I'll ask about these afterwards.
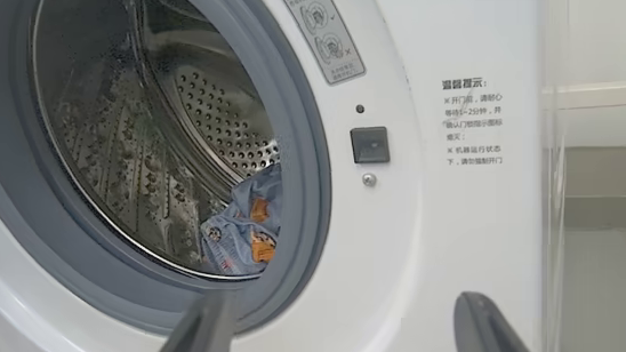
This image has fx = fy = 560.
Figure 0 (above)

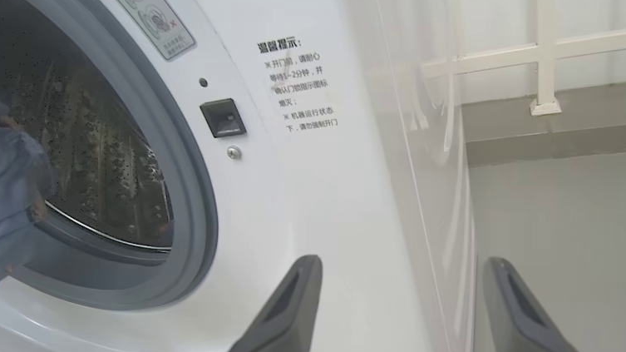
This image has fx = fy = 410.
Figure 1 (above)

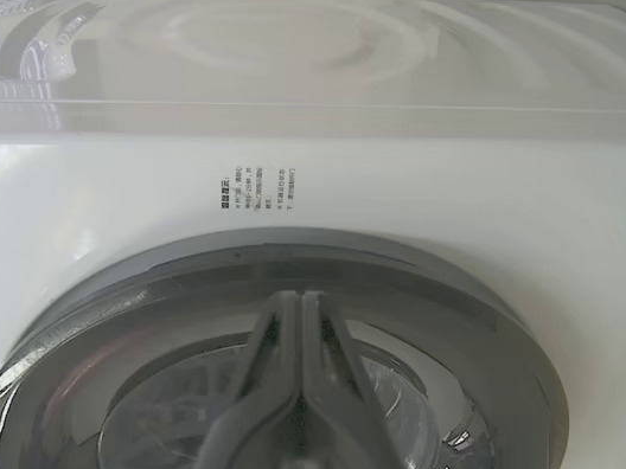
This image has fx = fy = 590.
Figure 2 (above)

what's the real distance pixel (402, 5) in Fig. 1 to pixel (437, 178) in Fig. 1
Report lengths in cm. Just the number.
14.2
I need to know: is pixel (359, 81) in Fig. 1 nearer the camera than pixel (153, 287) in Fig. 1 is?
Yep
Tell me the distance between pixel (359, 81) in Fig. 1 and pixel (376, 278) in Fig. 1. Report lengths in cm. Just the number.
12.7
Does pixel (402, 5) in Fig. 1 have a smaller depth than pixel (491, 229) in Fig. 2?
Yep
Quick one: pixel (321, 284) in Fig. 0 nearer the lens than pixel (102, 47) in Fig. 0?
Yep
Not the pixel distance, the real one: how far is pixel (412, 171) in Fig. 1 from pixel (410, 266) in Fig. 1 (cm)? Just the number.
5.9
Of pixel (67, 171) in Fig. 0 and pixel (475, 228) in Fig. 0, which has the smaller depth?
pixel (475, 228) in Fig. 0
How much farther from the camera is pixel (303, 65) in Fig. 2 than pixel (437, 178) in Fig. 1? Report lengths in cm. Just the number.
9.9
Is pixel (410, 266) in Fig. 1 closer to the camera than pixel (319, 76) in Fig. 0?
Yep
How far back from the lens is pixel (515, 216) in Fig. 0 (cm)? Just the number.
28.9
